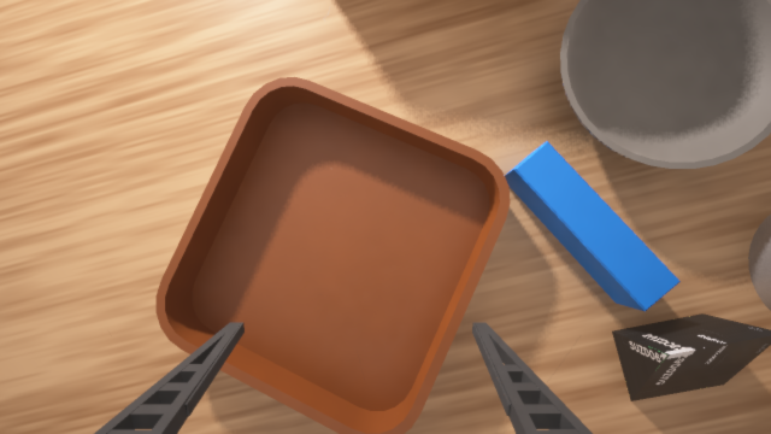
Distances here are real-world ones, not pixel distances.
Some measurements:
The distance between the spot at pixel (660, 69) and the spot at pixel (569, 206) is 9.6 cm.
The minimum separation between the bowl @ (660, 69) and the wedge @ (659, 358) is 7.0 cm.
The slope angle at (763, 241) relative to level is 90°.
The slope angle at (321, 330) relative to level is 0°.
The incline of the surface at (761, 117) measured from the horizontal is 63°.
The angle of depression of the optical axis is 84°.
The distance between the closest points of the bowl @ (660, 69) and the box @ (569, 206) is 1.6 cm.
